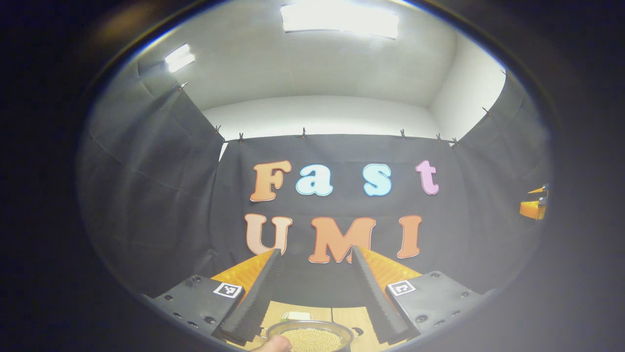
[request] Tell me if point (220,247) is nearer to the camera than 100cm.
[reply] yes
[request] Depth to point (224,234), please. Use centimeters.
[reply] approx. 60.7cm
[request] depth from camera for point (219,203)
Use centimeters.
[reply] approx. 64.0cm
